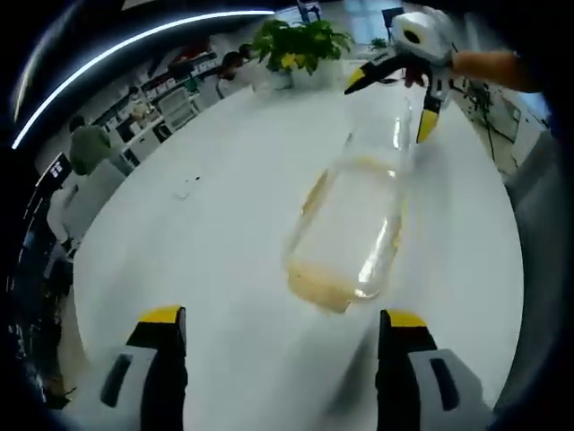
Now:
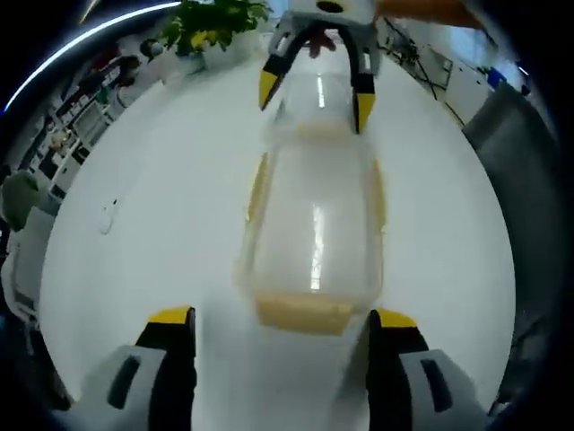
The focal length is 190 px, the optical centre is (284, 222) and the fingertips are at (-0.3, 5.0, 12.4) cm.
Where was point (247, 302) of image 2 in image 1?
[284, 276]
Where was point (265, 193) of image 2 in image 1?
[320, 198]
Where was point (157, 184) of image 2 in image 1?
[237, 173]
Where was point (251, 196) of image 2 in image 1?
[308, 198]
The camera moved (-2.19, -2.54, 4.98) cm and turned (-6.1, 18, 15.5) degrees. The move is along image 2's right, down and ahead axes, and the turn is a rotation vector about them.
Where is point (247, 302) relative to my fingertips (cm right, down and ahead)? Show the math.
Same point in image 1: (284, 276)
Lens distortion: too large to triangulate
Estimated depth ≈ 13.6 cm
Right of the camera ≈ -2.9 cm
Down from the camera ≈ 6.2 cm
Offset = (right, down, depth) - fingertips = (-2.9, 6.2, 13.6) - (-0.3, 5.0, 12.4) = (-2.6, 1.2, 1.2) cm
Is that point where the fingertips would close? maybe
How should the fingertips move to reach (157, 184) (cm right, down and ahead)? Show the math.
Same point in image 1: (237, 173)
Lens distortion: too large to triangulate
Estimated depth ≈ 21.5 cm
Right of the camera ≈ -17.6 cm
Down from the camera ≈ -5.2 cm
Offset = (right, down, depth) - fingertips = (-17.6, -5.2, 21.5) - (-0.3, 5.0, 12.4) = (-17.3, -10.2, 9.1) cm
Is that point where the fingertips would close? no
